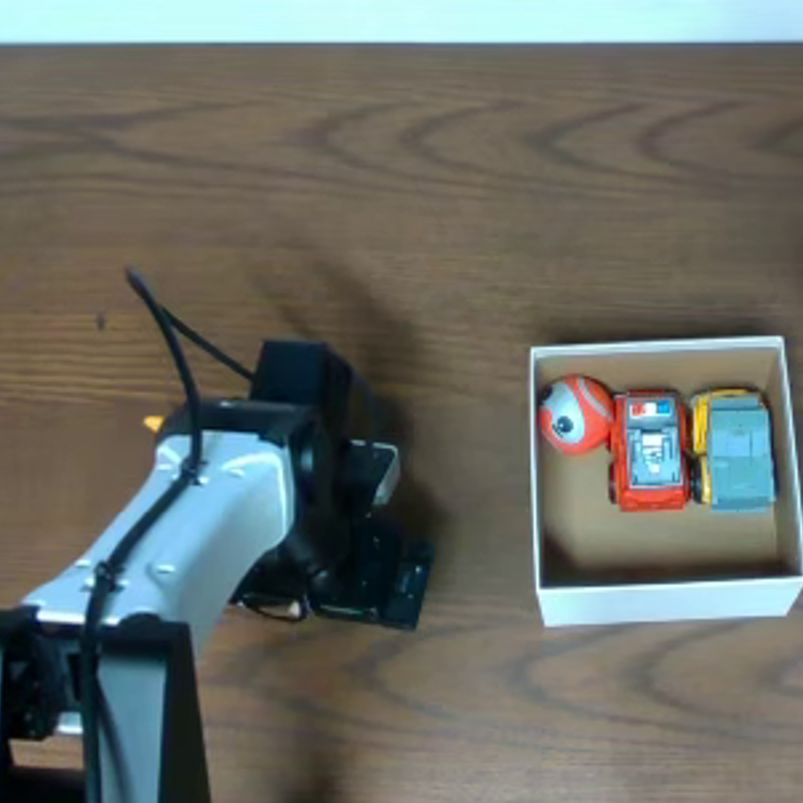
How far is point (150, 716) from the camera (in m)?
0.444
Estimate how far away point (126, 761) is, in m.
0.444
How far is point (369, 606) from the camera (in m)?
0.793
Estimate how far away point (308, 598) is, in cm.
79.9
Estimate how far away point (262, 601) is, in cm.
85.3
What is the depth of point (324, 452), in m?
0.675
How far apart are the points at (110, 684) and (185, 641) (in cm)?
3.0
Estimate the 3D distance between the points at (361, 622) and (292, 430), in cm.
20.8
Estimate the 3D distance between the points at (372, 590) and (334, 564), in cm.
3.8
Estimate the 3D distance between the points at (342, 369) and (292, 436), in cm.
13.8
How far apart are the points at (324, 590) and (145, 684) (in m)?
0.346
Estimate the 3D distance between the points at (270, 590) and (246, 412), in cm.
18.7
